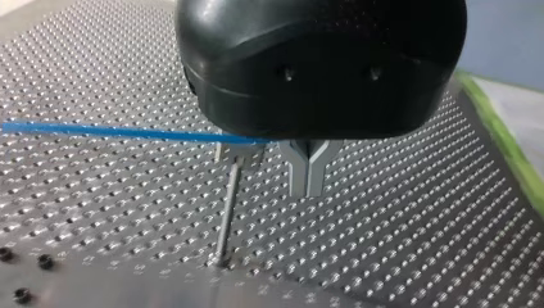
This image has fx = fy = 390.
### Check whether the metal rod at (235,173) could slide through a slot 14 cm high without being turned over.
Yes

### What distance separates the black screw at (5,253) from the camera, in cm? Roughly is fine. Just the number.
29

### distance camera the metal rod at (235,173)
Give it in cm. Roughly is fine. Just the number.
28

